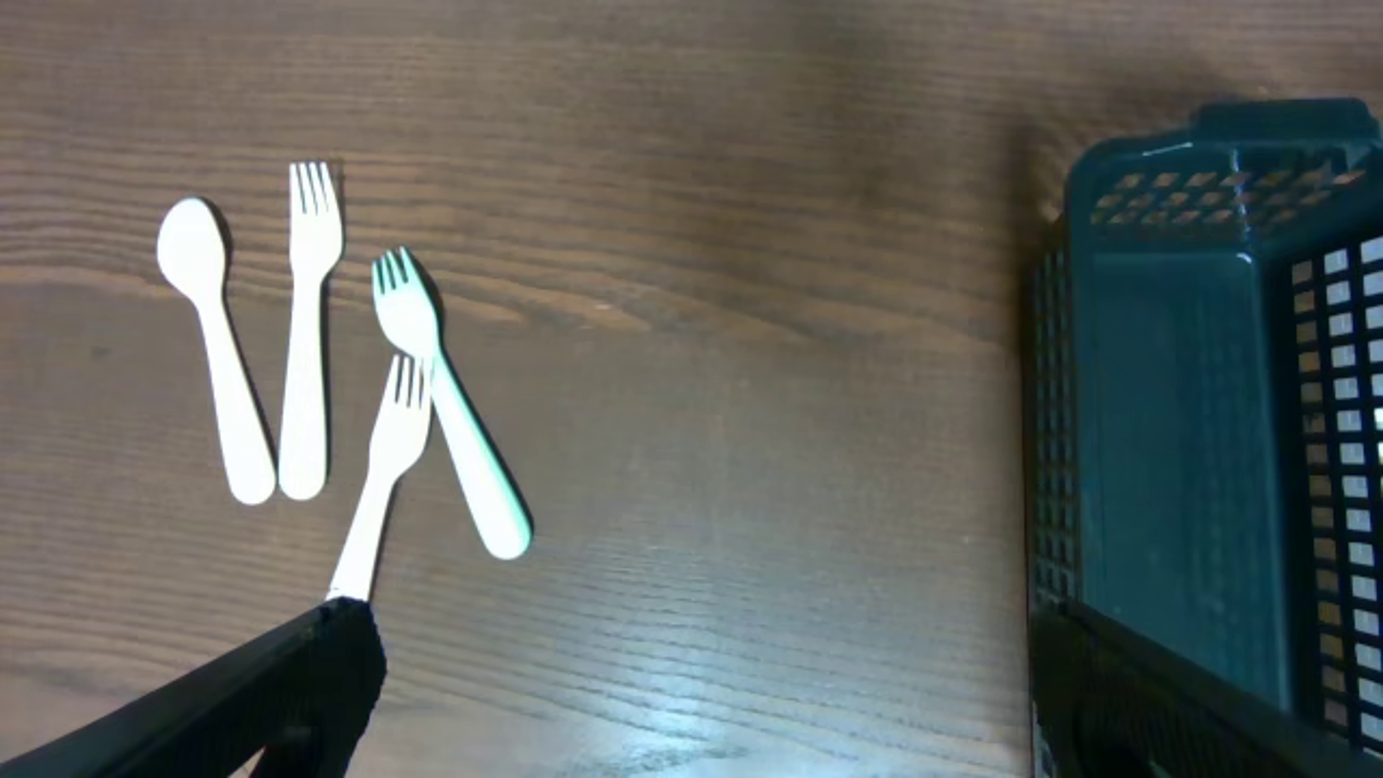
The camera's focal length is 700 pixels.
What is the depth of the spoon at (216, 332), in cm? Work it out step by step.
True size ≈ 15.8 cm
Endpoints: (176, 204), (268, 495)
Apparent size = sqrt((268 - 176)^2 + (495 - 204)^2) = 305 px
Depth = focal length * true size / apparent size = 700 * 15.8 / 305 = 36.3 cm
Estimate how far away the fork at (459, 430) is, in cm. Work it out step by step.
True size ≈ 15.9 cm
Endpoints: (382, 257), (515, 555)
Apparent size = sqrt((515 - 382)^2 + (555 - 257)^2) = 326 px
Depth = focal length * true size / apparent size = 700 * 15.9 / 326 = 34.1 cm
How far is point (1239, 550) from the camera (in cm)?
29.3
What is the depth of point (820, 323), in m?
0.323
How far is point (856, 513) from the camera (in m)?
0.313
